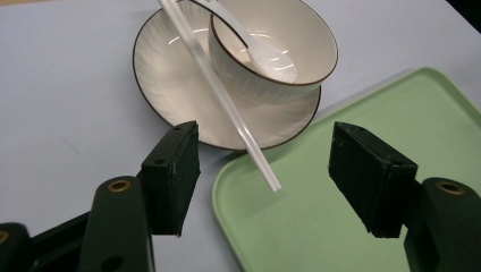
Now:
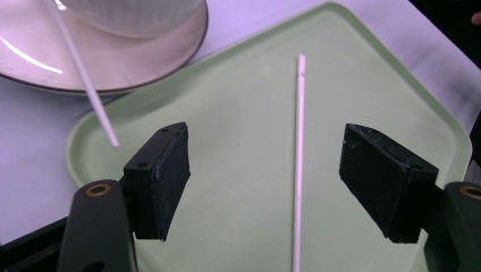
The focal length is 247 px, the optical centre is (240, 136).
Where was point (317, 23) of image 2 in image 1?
[409, 86]
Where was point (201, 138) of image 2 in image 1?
[305, 191]
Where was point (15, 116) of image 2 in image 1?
hidden
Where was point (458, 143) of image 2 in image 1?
out of view
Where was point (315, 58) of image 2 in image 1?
[407, 122]
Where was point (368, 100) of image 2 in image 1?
[459, 168]
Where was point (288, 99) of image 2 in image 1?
hidden
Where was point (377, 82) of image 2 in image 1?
[470, 150]
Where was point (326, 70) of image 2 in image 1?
[416, 135]
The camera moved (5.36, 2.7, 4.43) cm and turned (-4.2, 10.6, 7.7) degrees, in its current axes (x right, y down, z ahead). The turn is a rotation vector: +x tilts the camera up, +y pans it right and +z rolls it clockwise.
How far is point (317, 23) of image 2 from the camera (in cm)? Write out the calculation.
Same point in image 1: (409, 86)
Lens distortion: small
With the camera's turn undone = (409, 86) rotated by (4.2, -10.6, -7.7) degrees = (343, 55)
Shift in y = 55 − 23 = 32 px
Pixels from centre = 55 − 136 = -81 px
Depth = (focal length × move down − pixels from centre × move ahead) ÷ shift = (247 × 2.7 − (-81) × 4.43) ÷ 32 = (666.9 − (-358.83)) ÷ 32 = 1025.73 ÷ 32 = 32.1 cm
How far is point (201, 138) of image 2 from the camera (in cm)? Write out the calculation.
Same point in image 1: (305, 191)
Lens distortion: small
With the camera's turn undone = (305, 191) rotated by (4.2, -10.6, -7.7) degrees = (263, 165)
Shift in x = 263 − 201 = 62 px
Pixels from centre = 263 − 240 = 23 px
Depth = (focal length × move right − pixels from centre × move ahead) ÷ shift = (247 × 5.36 − 23 × 4.43) ÷ 62 = (1323.92 − 101.89) ÷ 62 = 1222.03 ÷ 62 = 19.7 cm
